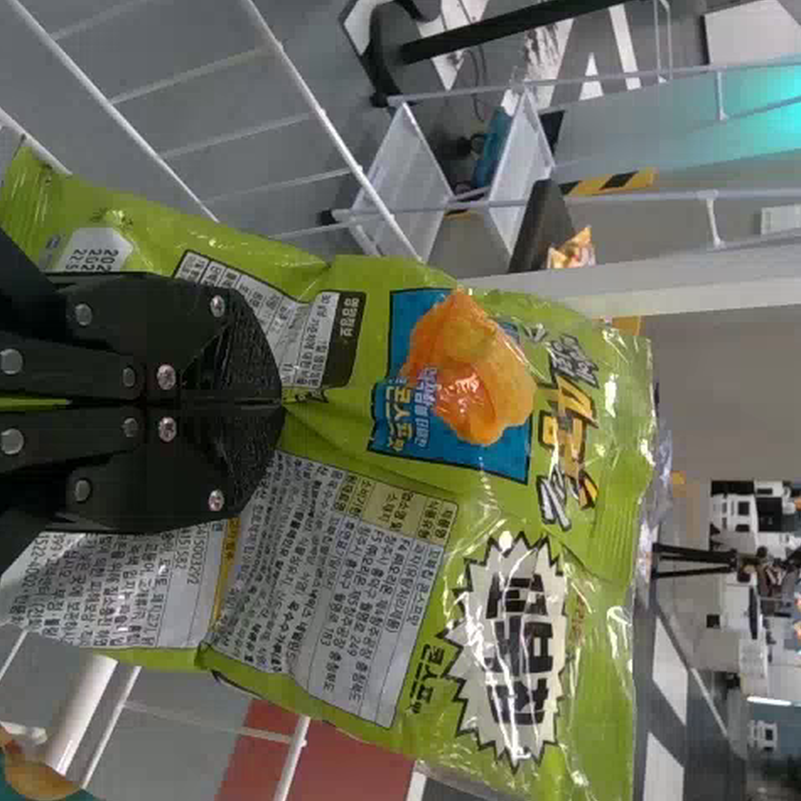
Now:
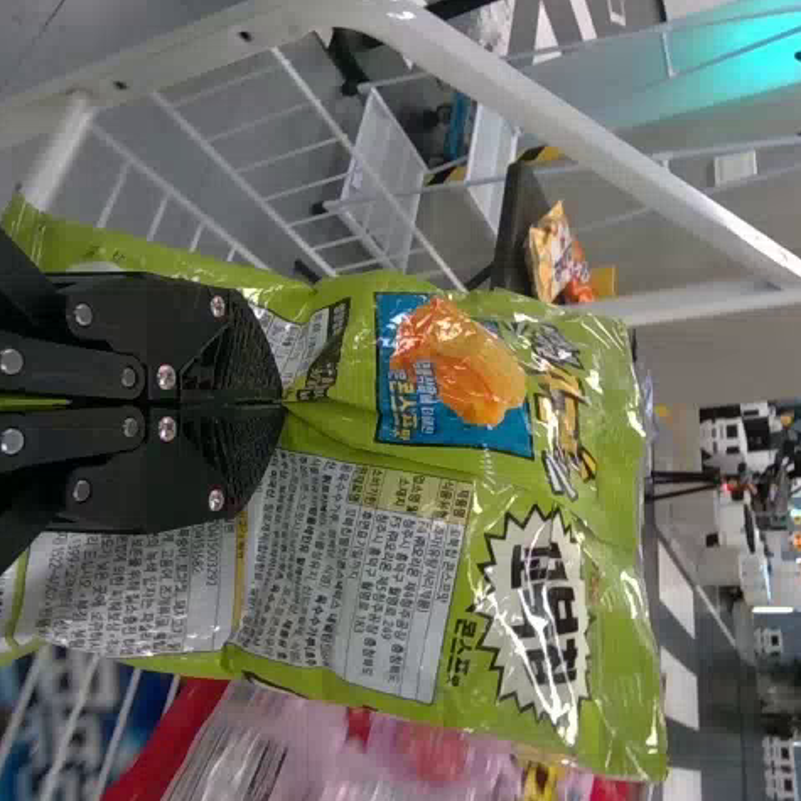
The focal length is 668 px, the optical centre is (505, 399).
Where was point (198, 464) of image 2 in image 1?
on the gripper
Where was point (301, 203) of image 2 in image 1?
[308, 209]
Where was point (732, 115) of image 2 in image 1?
[785, 165]
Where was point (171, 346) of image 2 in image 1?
on the gripper
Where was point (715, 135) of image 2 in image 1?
[764, 185]
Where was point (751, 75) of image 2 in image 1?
out of view
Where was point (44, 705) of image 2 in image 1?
out of view
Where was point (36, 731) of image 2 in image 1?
out of view
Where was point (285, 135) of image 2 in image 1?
[302, 135]
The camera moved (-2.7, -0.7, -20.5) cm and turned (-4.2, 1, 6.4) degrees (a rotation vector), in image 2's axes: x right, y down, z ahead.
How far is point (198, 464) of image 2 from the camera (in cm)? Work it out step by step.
In image 1: it moves with the camera, so can't triangulate
Estimated depth ≈ 13.9 cm
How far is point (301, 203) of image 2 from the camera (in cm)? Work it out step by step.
In image 1: (308, 209)
Lens distortion: small
With the camera's turn undone = (308, 209) rotated by (4.2, -1, -6.4) degrees = (267, 178)
Disparity in x = 267 − 301 = -34 px
Pixels from centre = 267 − 505 = -238 px
Depth = (focal length × move right − pixels from centre × move ahead) / disparity = (668 × (-2.7) − (-238) × (-20.5)) / (-34) = (-1803.6 − 4879) / (-34) = -6682.6 / (-34) = 196.5 cm
